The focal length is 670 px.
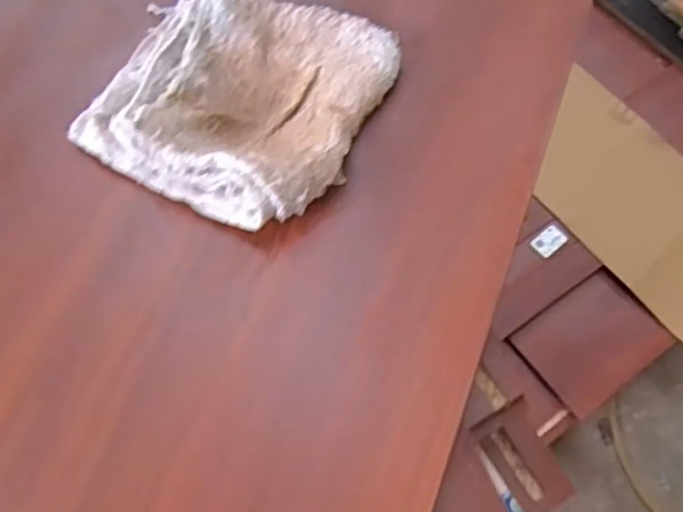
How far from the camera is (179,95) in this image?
0.416 metres

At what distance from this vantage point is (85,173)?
0.408 metres

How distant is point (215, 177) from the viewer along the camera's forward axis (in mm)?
379

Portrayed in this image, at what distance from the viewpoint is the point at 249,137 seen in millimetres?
410

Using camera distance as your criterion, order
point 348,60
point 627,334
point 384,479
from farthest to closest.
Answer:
point 627,334
point 348,60
point 384,479

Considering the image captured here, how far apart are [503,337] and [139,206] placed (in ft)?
2.848

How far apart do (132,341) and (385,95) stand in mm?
217

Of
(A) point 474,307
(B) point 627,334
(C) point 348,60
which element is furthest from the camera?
(B) point 627,334

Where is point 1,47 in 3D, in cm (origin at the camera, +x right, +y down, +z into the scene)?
(-24.0, -14.7, 45.7)

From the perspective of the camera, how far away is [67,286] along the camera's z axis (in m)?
0.382

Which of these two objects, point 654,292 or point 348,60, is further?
point 654,292

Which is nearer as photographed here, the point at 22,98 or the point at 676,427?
the point at 22,98

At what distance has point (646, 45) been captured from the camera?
1432 mm

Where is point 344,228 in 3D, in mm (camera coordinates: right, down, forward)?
(2, -16, 395)

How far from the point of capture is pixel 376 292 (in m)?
0.382

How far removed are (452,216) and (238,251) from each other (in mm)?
129

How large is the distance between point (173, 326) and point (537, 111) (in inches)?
10.21

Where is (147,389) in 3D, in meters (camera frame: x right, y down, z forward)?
(-0.106, 0.073, 0.364)

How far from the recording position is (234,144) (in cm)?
40.8

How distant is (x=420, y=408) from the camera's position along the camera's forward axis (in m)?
0.359

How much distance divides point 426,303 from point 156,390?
0.156 meters

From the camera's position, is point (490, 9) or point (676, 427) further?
point (676, 427)

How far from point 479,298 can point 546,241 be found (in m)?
0.896
